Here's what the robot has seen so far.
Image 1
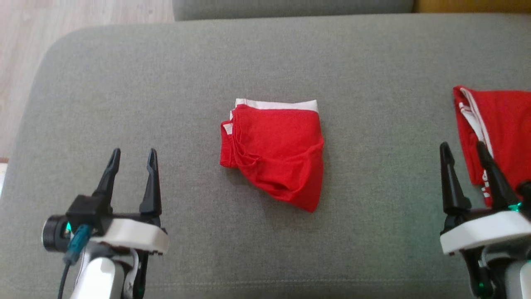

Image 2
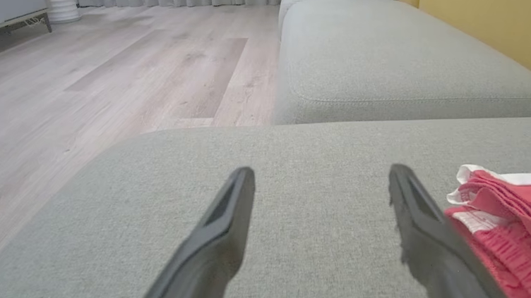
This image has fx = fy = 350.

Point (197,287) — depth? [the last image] 0.070 m
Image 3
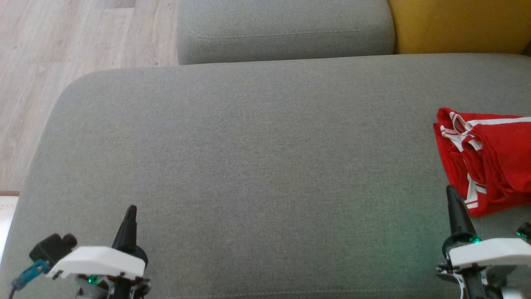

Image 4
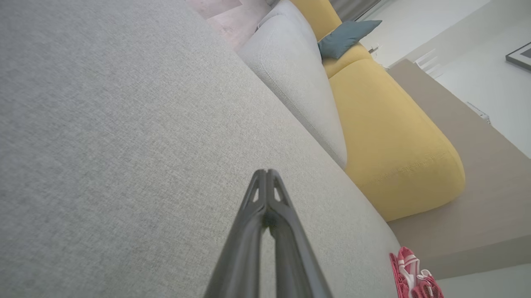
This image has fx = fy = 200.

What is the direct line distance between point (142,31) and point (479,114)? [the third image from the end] 2.553 m
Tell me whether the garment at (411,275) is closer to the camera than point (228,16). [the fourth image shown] yes
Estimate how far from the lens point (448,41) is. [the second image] 0.791 m
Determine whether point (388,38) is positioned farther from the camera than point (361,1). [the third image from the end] no
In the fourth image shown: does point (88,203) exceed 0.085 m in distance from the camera yes
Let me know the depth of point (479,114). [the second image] 0.585 m
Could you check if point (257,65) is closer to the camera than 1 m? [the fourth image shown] yes
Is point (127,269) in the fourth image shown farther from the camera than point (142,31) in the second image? no
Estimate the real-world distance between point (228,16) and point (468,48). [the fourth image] 1.915 m
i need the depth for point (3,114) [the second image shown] 1.488 m
